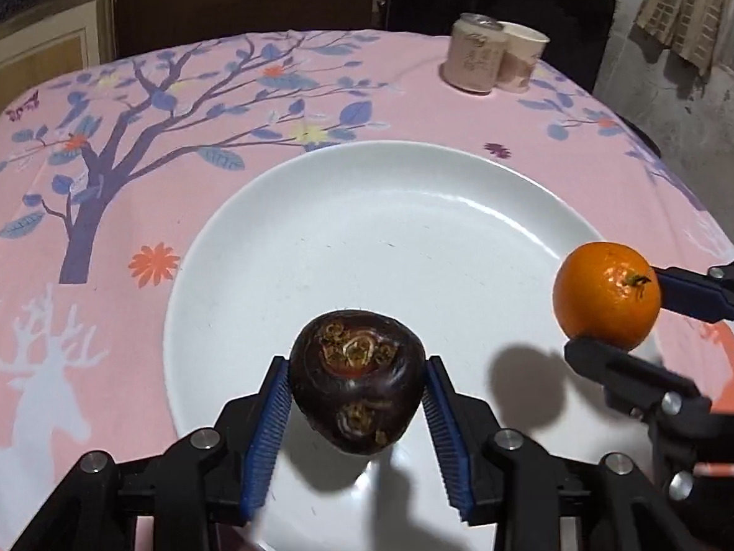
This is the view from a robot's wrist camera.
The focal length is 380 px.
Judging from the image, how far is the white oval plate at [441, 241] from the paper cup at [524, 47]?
I'd say 0.329 meters.
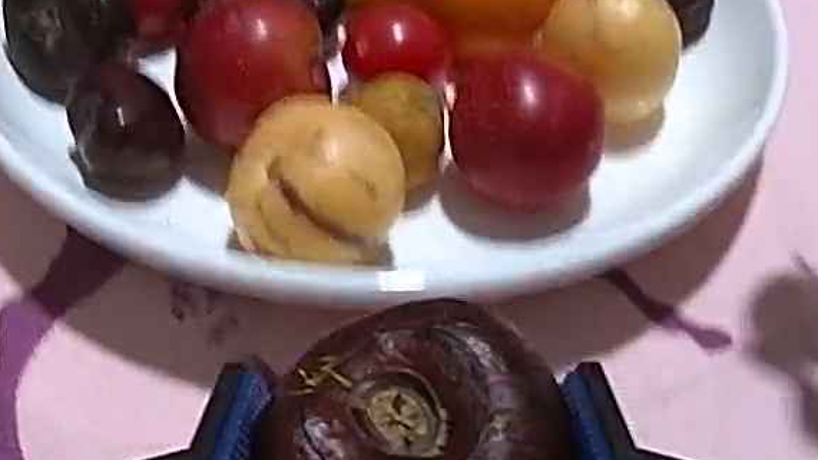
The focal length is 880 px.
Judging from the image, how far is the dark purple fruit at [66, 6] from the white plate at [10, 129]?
I'd say 0.041 meters.
